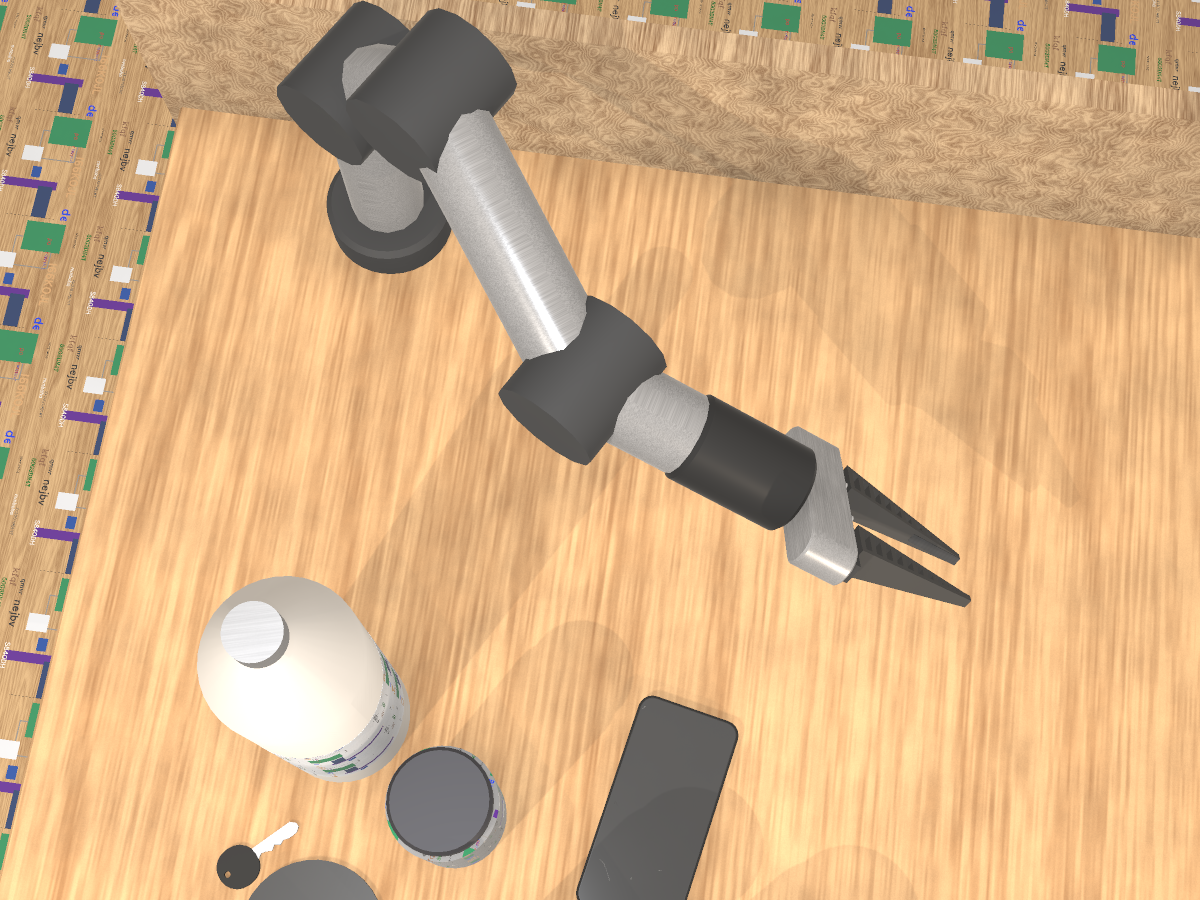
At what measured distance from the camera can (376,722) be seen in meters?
0.928

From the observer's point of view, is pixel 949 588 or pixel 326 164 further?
pixel 326 164

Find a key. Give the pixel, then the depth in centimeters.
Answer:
(248, 858), 103.1 centimeters

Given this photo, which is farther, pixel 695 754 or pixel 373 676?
pixel 695 754

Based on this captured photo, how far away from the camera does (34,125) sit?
2.088 meters

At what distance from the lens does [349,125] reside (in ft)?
3.093

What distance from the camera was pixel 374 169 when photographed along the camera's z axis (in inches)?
40.55

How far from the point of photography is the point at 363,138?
3.127 feet

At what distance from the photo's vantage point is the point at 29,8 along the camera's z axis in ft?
7.011

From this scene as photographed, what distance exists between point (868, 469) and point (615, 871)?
0.324 meters

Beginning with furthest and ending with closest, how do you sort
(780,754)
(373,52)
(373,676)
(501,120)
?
1. (501,120)
2. (780,754)
3. (373,52)
4. (373,676)

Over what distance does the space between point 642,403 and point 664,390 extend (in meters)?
0.017

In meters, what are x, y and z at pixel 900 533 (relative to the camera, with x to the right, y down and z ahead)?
(0.187, 0.052, 1.000)

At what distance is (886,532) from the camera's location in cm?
100.0

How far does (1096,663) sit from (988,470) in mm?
149

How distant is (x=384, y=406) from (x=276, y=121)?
23.8 centimetres

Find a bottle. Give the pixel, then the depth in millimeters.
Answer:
(303,679), 799 millimeters

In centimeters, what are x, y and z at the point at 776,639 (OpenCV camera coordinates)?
(11.9, 12.8, 107.9)

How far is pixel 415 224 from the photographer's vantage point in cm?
112.5
